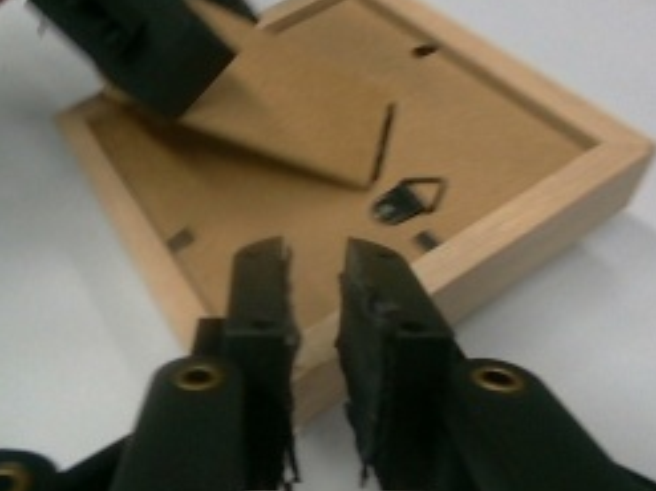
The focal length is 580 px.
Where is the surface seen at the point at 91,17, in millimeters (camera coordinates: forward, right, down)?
(119, -51, -49)

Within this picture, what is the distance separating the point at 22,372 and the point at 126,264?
0.141ft

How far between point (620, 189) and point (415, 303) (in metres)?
0.100

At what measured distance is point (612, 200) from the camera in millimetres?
159

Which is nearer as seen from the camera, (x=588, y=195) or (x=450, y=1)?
(x=588, y=195)

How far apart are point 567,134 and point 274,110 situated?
0.077 metres

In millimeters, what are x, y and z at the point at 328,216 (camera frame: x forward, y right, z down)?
(149, 0, -7)

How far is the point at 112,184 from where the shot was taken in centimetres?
15.4

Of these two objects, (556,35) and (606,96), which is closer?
(606,96)

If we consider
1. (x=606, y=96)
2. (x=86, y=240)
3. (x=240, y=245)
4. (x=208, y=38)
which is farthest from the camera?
(x=606, y=96)

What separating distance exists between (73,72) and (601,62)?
0.679 ft

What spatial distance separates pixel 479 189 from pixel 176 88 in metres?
0.078

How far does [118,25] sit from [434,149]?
0.086 meters

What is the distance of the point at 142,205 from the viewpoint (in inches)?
5.90

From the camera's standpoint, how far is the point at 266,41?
0.515 feet

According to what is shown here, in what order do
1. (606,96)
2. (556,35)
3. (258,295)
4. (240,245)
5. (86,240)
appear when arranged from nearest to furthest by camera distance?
(258,295)
(240,245)
(86,240)
(606,96)
(556,35)

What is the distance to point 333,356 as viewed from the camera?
105 millimetres

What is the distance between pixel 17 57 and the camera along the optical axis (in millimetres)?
241

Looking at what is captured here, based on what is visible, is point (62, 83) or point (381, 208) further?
point (62, 83)

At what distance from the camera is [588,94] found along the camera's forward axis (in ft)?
0.715

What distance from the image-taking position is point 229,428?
0.059 m

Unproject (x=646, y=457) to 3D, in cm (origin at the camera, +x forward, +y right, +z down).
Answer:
(13.7, 7.1, 4.8)

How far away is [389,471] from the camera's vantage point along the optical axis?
2.98 inches
